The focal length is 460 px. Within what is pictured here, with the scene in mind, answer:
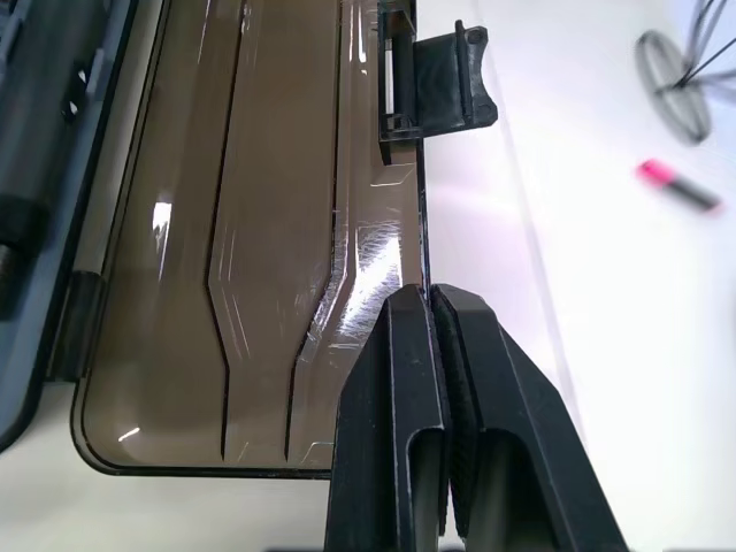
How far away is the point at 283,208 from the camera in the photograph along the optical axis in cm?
13.5

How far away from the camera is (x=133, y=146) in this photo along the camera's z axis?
0.147 metres

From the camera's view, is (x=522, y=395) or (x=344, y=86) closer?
(x=522, y=395)

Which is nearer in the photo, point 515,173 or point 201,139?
point 201,139

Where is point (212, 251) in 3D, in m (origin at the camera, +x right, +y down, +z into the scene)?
(-0.045, -0.007, 0.133)

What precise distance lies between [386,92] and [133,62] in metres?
0.094

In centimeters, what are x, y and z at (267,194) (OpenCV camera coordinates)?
(-3.0, -2.5, 13.7)

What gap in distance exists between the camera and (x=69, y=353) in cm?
12.3

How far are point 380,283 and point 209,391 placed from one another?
0.053 meters

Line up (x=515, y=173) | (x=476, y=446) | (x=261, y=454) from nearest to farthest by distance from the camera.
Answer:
(x=476, y=446)
(x=261, y=454)
(x=515, y=173)

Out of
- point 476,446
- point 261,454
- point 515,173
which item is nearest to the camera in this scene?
point 476,446

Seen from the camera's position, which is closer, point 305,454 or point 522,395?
point 522,395

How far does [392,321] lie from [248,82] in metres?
0.117

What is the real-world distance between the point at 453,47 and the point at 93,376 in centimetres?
13.5

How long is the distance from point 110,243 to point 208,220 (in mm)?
31

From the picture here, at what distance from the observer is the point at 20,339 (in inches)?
4.75

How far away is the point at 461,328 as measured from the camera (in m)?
0.073

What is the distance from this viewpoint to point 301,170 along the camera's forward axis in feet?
0.454

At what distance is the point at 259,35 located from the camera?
16.0 centimetres

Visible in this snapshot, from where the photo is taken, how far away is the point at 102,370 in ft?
0.408

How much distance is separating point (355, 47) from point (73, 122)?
0.312 feet

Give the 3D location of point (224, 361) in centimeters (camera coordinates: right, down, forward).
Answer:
(-3.8, 2.3, 12.1)

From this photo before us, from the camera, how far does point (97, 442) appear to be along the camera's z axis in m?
0.117
